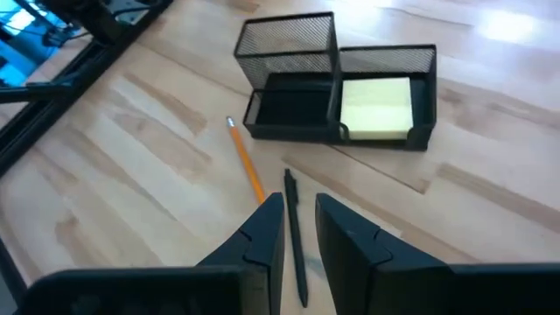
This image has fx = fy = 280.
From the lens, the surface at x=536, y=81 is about 30 centimetres away.
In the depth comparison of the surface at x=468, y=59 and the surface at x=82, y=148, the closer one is the surface at x=468, y=59.
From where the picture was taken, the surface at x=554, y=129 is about 28 centimetres away.
